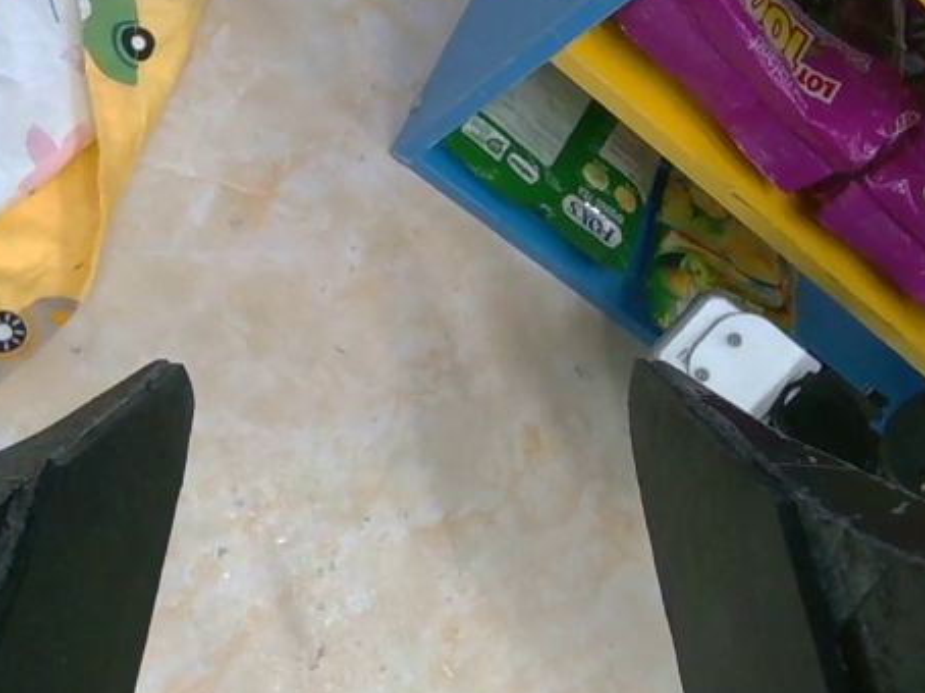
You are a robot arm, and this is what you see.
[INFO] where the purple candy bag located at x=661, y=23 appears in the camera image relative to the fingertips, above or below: above
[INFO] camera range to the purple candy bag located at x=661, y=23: 14.6 inches
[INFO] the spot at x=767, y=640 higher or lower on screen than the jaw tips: lower
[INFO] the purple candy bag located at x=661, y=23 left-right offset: 4.2 inches to the right
